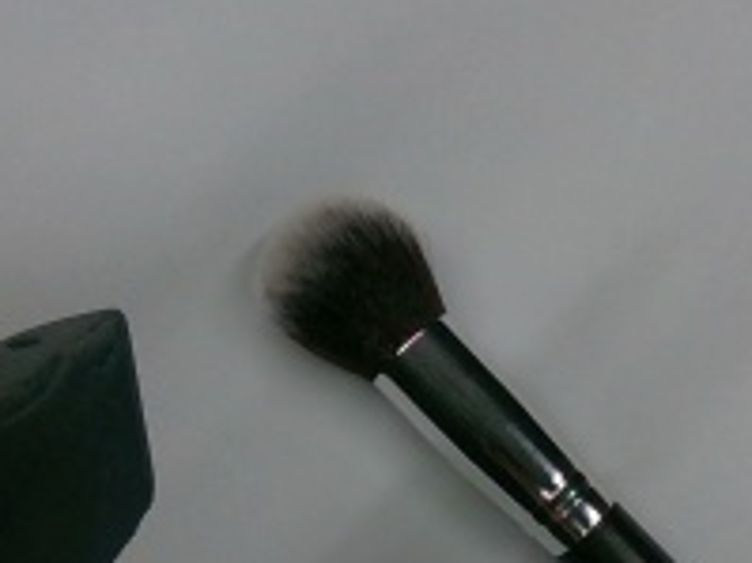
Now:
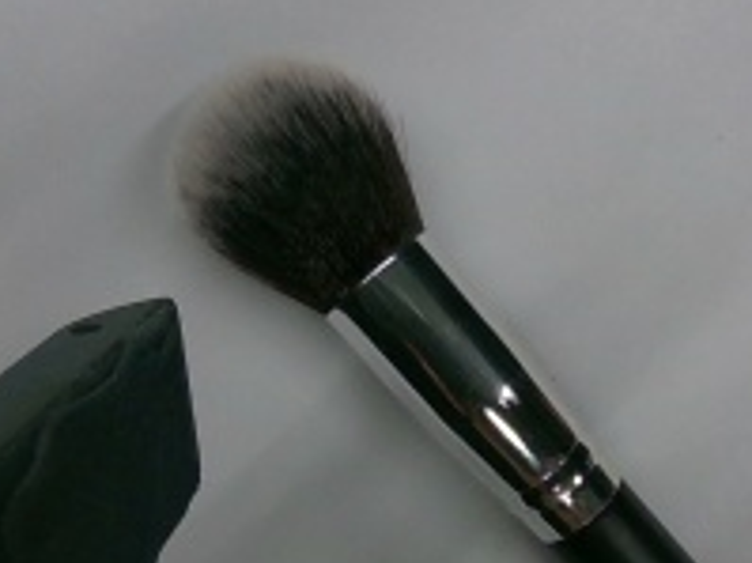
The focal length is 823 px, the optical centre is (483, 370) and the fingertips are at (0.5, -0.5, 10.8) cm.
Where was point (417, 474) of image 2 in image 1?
[439, 503]
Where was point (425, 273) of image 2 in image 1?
[447, 343]
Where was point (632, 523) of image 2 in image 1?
[628, 538]
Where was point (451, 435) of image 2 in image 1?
[474, 468]
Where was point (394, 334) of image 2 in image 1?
[427, 391]
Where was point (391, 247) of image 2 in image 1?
[420, 325]
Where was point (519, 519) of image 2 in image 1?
[531, 536]
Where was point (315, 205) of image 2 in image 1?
[364, 295]
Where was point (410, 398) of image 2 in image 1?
[441, 442]
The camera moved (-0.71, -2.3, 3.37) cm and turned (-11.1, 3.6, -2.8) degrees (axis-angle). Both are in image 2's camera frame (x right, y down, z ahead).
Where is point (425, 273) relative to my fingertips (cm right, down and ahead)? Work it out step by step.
Same point in image 1: (447, 343)
Lens distortion: small
Without the rotation = (447, 343) rotated by (11.1, -3.6, 2.8) degrees = (399, 177)
Shift in y = 177 - 273 = -96 px
Pixels from centre = 177 - 370 = -193 px
Depth = (focal length * move down - pixels from centre * move ahead) / shift = (823 * (-2.3) - (-193) * 3.37) / (-96) = (-1892.9 - (-650.41)) / (-96) = -1242.49 / (-96) = 12.9 cm
Right of the camera = (x - centre x) * depth / focal length = (425 - 483) * 12.9 / 823 = -0.9 cm
Down from the camera = (y - centre y) * depth / focal length = (273 - 370) * 12.9 / 823 = -1.5 cm
Offset = (right, down, depth) - fingertips = (-0.9, -1.5, 12.9) - (0.5, -0.5, 10.8) = (-1.4, -1.0, 2.1) cm
Between the fingers? no
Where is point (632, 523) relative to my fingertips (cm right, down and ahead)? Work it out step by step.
Same point in image 1: (628, 538)
Lens distortion: small
Without the rotation = (628, 538) rotated by (11.1, -3.6, 2.8) degrees = (568, 381)
Shift in y = 381 - 523 = -142 px
Pixels from centre = 381 - 370 = 11 px
Depth = (focal length * move down - pixels from centre * move ahead) / shift = (823 * (-2.3) - 11 * 3.37) / (-142) = (-1892.9 - 37.07) / (-142) = -1929.97 / (-142) = 13.6 cm
Right of the camera = (x - centre x) * depth / focal length = (632 - 483) * 13.6 / 823 = 2.5 cm
Down from the camera = (y - centre y) * depth / focal length = (523 - 370) * 13.6 / 823 = 2.5 cm
Offset = (right, down, depth) - fingertips = (2.5, 2.5, 13.6) - (0.5, -0.5, 10.8) = (2.0, 3.0, 2.8) cm
Between the fingers? no
